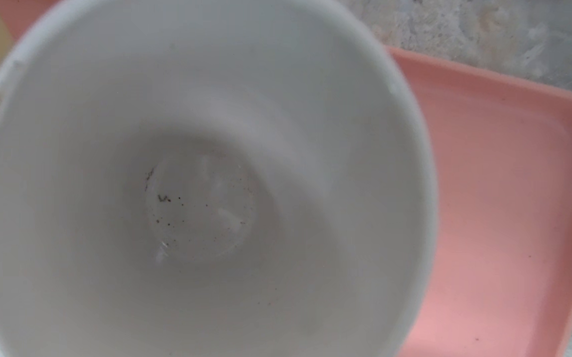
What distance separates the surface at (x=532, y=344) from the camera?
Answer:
195 millimetres
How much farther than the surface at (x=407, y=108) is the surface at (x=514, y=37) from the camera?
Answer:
134 millimetres
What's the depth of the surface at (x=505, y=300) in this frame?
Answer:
194 millimetres
